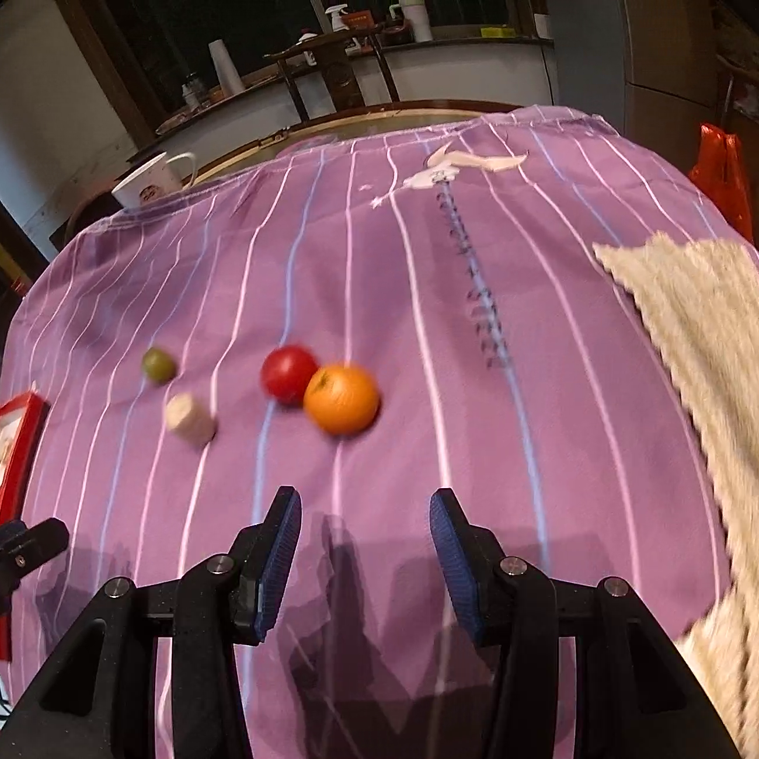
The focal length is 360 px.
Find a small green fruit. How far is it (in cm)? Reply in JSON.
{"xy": [159, 364], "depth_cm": 22.5}
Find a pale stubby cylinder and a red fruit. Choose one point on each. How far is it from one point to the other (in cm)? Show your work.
Pale stubby cylinder: pixel (189, 416), depth: about 17.9 cm
Red fruit: pixel (288, 372), depth: about 17.6 cm
Gap in the image plane: about 6.1 cm
Depth gap = 17.9 - 17.6 = 0.3 cm
Straight-line distance = sqrt(gap in the image plane^2 + depth gap^2) = sqrt(6.1^2 + 0.3^2) = 6.1 cm
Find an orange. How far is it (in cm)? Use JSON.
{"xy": [341, 399], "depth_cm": 15.6}
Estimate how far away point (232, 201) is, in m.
0.345
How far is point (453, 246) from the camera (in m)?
0.216
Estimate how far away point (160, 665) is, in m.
0.129
